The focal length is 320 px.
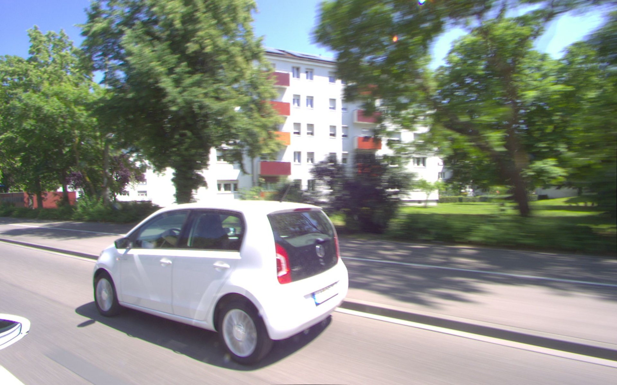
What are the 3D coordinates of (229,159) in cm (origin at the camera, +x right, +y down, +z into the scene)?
(-393, -183, 1556)

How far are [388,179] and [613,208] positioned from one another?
6.42 m

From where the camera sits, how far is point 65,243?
10249mm

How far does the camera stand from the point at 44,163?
2200 centimetres

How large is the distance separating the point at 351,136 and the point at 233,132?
18966mm

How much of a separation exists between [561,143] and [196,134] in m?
19.1

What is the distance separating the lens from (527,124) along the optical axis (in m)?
21.6

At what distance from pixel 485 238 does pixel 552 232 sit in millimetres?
1388

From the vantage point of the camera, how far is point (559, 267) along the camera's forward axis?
5.93m

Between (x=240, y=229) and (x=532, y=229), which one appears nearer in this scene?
(x=240, y=229)

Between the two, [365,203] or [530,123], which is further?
[530,123]

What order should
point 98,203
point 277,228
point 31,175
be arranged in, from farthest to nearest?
point 31,175
point 98,203
point 277,228

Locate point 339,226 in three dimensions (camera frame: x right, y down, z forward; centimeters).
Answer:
(37, 33, 381)

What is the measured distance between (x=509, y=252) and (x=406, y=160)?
20.5 feet

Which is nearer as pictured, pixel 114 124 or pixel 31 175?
pixel 114 124

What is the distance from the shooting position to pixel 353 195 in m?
10.8

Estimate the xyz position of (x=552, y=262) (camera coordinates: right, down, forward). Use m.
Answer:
(4.90, 1.23, 6.33)

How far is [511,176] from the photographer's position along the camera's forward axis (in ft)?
27.6

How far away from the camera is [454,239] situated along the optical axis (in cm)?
839

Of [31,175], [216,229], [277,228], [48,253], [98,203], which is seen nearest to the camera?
[277,228]

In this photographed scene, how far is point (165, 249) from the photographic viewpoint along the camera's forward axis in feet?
11.5

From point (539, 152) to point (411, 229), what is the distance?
1358 cm

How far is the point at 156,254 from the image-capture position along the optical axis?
3595mm
